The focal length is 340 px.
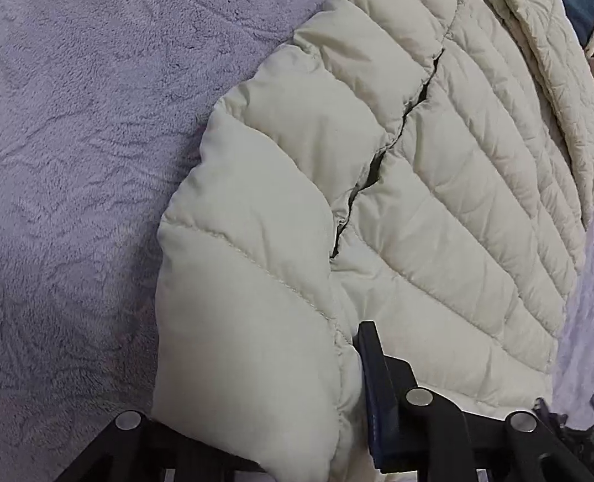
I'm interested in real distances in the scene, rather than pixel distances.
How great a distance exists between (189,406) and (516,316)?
238 millimetres

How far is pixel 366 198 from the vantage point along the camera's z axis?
4.67 inches

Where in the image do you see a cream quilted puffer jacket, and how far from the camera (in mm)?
(434, 154), 135 mm

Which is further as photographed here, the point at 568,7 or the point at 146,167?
the point at 568,7

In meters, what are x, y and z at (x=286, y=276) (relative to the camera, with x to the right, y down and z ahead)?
(-0.003, 0.009, 0.085)

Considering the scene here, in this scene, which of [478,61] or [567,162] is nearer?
[478,61]

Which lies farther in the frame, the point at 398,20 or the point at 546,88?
the point at 546,88

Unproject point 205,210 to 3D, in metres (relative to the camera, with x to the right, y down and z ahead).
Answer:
(-0.022, -0.007, 0.078)

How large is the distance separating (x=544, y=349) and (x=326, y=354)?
1.004ft

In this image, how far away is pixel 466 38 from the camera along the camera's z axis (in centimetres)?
14.6

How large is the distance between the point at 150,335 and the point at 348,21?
0.137 m

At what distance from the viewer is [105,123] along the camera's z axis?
9.4cm

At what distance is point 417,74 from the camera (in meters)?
0.127

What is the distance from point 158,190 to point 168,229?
0.035 meters

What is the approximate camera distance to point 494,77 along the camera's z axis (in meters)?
0.160

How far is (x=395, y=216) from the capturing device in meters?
0.128

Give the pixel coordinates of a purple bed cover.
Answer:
[46,87]

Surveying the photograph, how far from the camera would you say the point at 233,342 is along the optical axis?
0.229 ft

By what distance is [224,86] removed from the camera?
11.5 cm
